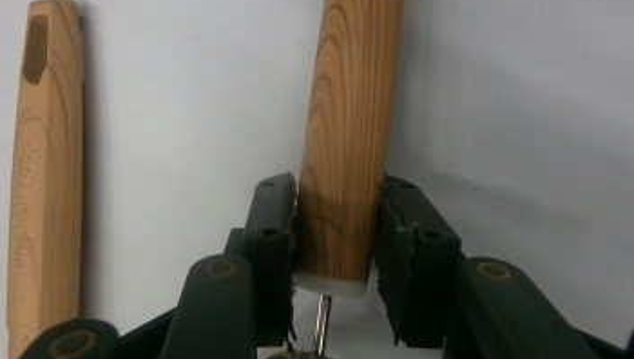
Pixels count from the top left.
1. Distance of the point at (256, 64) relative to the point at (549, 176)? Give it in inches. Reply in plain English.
Best guess: 3.6 inches.
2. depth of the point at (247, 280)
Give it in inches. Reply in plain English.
2.7 inches from the camera.
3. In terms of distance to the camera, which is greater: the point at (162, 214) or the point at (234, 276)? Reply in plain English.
The point at (162, 214) is the farther one.
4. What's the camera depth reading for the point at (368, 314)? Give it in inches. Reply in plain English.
Its depth is about 4.6 inches.
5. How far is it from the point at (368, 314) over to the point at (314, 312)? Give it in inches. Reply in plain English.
Estimated: 0.8 inches.
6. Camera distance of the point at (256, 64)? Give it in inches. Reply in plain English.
Roughly 4.9 inches from the viewpoint.
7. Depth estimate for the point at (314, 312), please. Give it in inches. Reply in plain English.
Approximately 4.2 inches.
